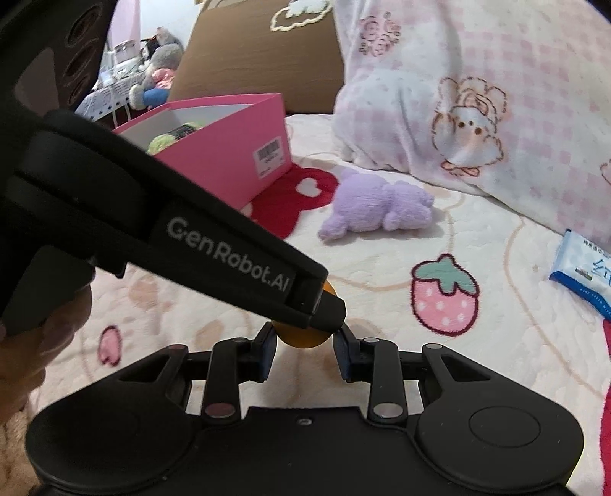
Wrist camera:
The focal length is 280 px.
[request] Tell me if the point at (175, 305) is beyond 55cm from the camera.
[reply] No
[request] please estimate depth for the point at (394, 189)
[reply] 26.5cm
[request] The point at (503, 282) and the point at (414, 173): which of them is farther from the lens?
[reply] The point at (414, 173)
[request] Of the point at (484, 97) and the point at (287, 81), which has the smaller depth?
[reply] The point at (484, 97)
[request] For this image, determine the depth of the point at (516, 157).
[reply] 23.6cm
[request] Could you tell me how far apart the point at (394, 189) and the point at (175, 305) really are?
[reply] 23.6cm
